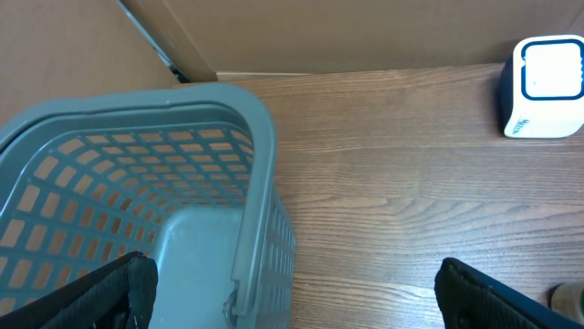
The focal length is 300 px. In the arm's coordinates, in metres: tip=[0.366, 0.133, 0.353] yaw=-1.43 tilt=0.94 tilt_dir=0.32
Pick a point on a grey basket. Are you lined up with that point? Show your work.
Grey basket: pixel (137, 172)
Going straight down, the gripper lands at: (350, 304)
Gap right in the picture ~ -0.252 m
Gap up in the picture ~ 0.150 m
Picture right, in the arm's axes = (cos(yaw), sin(yaw)) = (cos(-1.43), sin(-1.43)) = (0.140, -0.990)
Picture up, in the arm's axes = (-sin(yaw), cos(yaw)) = (0.990, 0.140)
Move = gap right * picture right + gap up * picture up = -0.252 * (0.140, -0.990) + 0.150 * (0.990, 0.140) = (0.113, 0.270) m
New position = tip + move = (0.366, 0.133) + (0.113, 0.270) = (0.479, 0.403) m
Length of the move = sqrt(0.113**2 + 0.270**2) = 0.293 m
Lined up (within 0.02 m)? 0.293 >= 0.02, so no
